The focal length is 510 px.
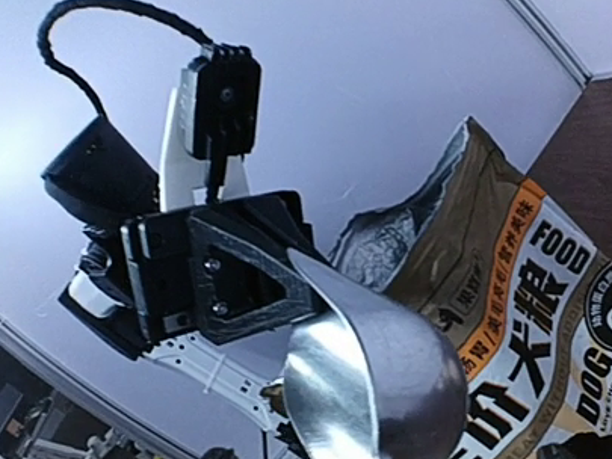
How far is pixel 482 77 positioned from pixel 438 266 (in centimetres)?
67.2

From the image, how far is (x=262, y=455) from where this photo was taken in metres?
0.86

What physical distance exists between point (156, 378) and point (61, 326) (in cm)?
17.8

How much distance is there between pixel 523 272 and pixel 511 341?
5.5cm

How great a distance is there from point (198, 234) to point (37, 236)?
2.090 ft

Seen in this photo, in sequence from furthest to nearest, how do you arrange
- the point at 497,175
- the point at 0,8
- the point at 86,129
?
the point at 0,8
the point at 497,175
the point at 86,129

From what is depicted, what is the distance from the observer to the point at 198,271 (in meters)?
0.24

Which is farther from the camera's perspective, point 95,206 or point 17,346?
point 17,346

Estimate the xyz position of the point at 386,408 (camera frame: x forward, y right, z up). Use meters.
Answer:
(0.105, 0.016, -0.039)

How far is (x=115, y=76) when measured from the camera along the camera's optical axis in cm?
73.0

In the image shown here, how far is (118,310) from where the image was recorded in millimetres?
565

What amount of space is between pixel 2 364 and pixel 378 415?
976mm

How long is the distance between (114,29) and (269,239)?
2.148ft

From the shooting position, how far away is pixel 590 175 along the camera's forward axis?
26.04 inches

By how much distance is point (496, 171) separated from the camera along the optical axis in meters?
0.32

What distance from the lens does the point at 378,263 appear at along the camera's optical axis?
35.1cm

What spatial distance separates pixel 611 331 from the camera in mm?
311

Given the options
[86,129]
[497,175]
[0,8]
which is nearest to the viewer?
[86,129]

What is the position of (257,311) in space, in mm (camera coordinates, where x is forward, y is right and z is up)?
(224, -22, -36)

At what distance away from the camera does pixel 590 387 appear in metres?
0.30

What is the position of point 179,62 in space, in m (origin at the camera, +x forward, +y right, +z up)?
(0.744, -0.199, 0.251)

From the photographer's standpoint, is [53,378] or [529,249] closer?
[529,249]
